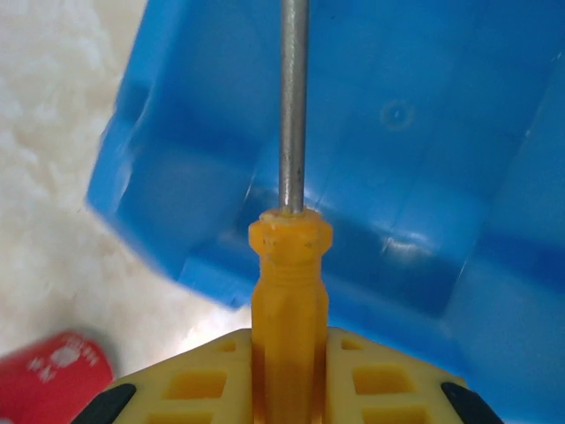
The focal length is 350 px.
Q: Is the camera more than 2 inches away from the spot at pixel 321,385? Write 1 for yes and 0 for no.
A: 1
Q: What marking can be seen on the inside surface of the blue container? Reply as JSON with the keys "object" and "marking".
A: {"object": "blue container", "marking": "small circle"}
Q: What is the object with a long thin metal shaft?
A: A screwdriver
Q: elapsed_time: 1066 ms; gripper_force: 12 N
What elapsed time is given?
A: 1066 ms
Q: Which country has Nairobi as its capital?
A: Kenya
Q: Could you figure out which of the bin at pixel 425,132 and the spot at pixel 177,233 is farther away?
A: The bin at pixel 425,132.
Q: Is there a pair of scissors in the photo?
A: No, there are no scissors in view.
